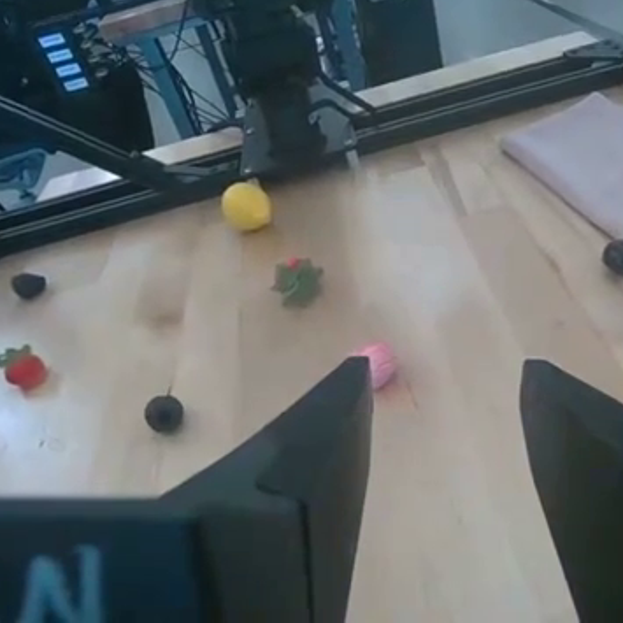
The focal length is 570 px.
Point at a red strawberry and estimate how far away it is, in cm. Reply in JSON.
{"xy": [25, 367], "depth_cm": 43.4}
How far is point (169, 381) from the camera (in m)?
0.408
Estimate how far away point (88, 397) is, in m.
0.413
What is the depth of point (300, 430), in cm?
7.7
